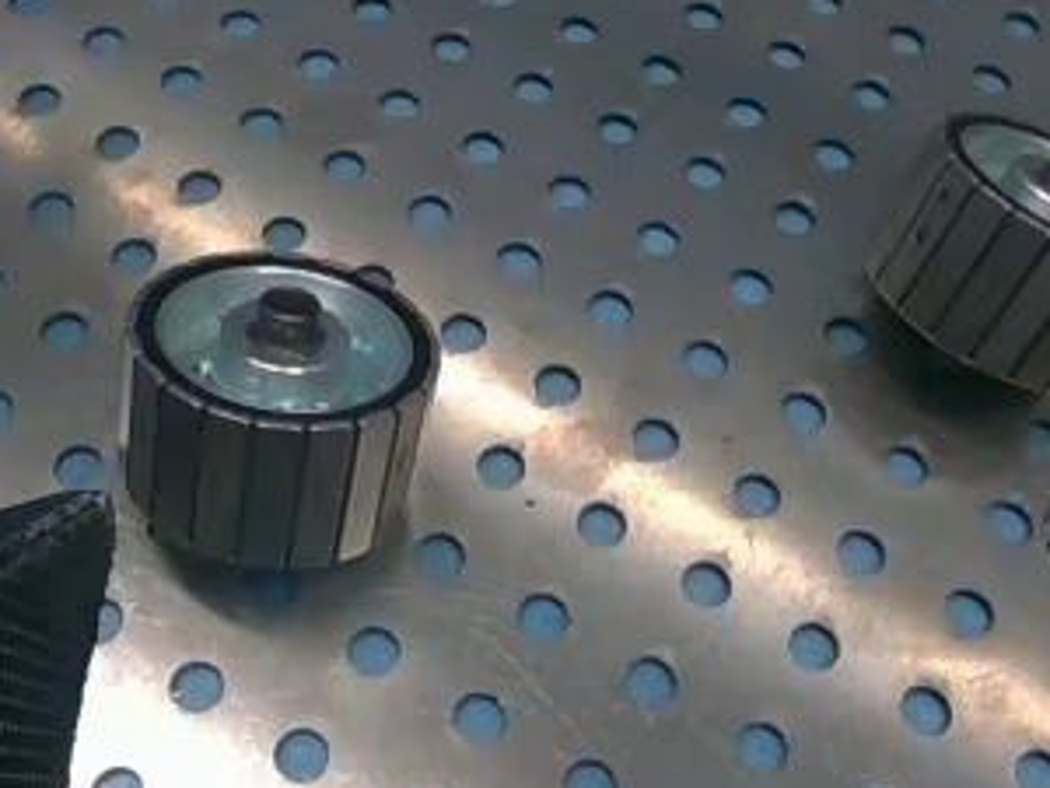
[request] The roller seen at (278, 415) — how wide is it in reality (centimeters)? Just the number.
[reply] 3.6
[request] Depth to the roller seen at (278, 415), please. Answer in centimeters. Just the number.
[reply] 16.1
